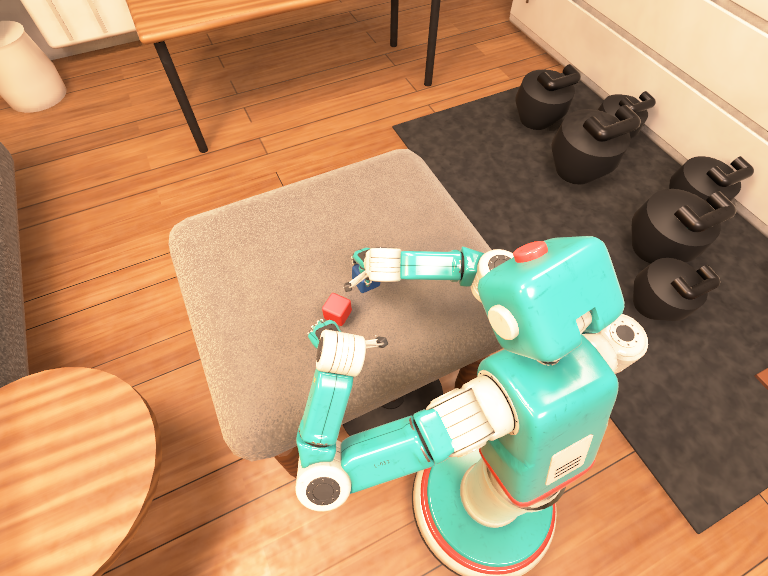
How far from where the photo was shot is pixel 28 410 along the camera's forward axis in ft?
3.475

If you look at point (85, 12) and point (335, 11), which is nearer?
point (85, 12)

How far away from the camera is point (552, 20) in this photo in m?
2.468

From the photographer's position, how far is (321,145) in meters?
2.198

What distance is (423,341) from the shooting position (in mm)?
1005

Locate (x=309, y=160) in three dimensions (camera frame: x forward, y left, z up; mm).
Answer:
(2141, 353, 604)

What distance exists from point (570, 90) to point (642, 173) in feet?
1.667

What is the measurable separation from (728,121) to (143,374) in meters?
2.456

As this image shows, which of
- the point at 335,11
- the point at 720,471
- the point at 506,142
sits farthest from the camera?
the point at 335,11

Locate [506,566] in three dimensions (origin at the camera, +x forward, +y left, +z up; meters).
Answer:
(1.131, -0.307, -0.697)

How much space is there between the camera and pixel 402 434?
26.36 inches

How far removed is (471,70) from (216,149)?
57.37 inches

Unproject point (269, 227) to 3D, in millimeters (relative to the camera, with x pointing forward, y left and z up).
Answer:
(1173, 297, 157)

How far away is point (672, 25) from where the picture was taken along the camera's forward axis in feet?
6.239

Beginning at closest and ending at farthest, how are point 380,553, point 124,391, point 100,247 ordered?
point 124,391, point 380,553, point 100,247

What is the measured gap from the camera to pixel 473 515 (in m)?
1.161

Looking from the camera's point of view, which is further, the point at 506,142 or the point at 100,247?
the point at 506,142

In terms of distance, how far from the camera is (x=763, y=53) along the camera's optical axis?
5.403ft

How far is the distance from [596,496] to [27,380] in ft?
5.204

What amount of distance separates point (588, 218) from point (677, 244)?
0.392 m

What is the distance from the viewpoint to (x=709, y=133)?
1.927m

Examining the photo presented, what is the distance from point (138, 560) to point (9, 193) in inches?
53.64

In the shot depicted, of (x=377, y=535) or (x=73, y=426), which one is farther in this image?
(x=377, y=535)
